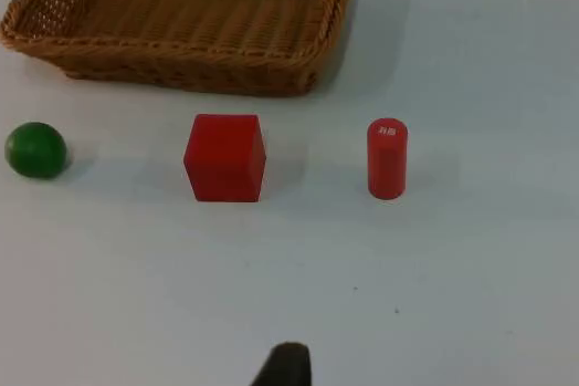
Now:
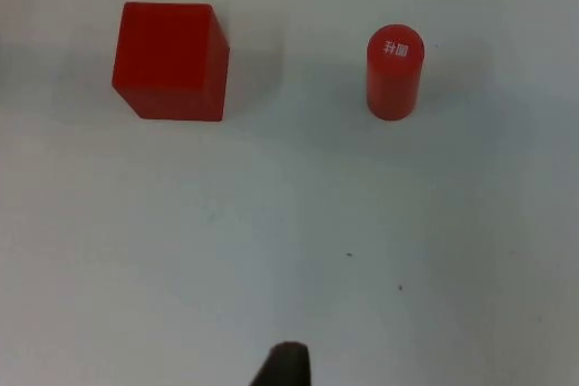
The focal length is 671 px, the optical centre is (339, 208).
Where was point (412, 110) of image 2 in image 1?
[402, 191]
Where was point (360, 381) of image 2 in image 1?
[365, 379]
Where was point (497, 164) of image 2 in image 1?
[469, 227]
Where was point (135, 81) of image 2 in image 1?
[200, 159]
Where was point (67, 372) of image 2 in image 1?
[122, 376]
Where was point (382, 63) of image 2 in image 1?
[378, 142]
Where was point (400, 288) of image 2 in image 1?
[396, 311]
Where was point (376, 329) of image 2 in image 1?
[377, 341]
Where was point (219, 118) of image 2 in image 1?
[256, 200]
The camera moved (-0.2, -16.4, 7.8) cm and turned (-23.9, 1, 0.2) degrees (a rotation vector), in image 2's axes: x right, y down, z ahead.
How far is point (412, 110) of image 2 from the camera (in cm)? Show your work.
In image 1: (402, 191)
Lens distortion: small
Without the rotation = (402, 191) rotated by (23.9, -1, -0.2) degrees = (395, -110)
Disparity in y = -110 - 110 = -220 px
Pixels from centre = -110 - 208 = -318 px
Depth = (focal length * move down - pixels from centre * move ahead) / disparity = (671 * (-16.4) - (-318) * 7.8) / (-220) = (-11004.4 - (-2480.4)) / (-220) = -8524 / (-220) = 38.7 cm
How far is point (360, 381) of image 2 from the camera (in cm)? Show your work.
In image 1: (365, 379)
Lens distortion: small
Without the rotation = (365, 379) rotated by (23.9, -1, -0.2) degrees = (353, 94)
Disparity in y = 94 - 381 = -287 px
Pixels from centre = 94 - 208 = -114 px
Depth = (focal length * move down - pixels from centre * move ahead) / disparity = (671 * (-16.4) - (-114) * 7.8) / (-287) = (-11004.4 - (-889.2)) / (-287) = -10115.2 / (-287) = 35.2 cm
